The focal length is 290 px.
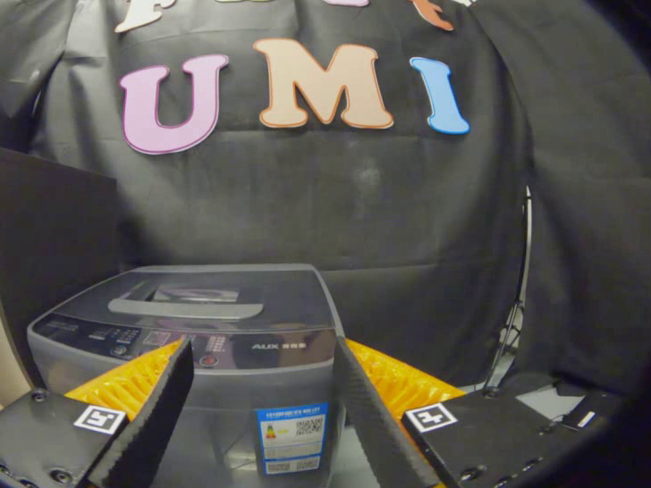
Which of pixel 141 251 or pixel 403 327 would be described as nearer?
pixel 141 251

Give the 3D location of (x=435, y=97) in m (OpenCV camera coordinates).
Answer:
(0.238, -0.329, 0.496)

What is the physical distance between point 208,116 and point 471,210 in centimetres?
52.1

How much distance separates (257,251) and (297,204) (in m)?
0.110

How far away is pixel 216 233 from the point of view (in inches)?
17.69

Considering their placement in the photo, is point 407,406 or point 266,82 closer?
point 407,406

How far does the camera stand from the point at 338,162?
0.477m

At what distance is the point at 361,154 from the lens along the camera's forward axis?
1.583 ft

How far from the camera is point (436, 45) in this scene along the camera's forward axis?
48.7 centimetres

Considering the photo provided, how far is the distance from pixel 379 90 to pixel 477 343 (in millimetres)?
630

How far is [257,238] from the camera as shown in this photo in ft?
1.518

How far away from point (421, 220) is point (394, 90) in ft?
0.945

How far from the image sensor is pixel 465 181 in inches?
20.25

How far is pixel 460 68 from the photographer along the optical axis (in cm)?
50.0

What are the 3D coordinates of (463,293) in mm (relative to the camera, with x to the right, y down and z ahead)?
(283, 114, 540)

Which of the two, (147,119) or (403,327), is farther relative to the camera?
(403,327)

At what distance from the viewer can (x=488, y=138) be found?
1.687 ft
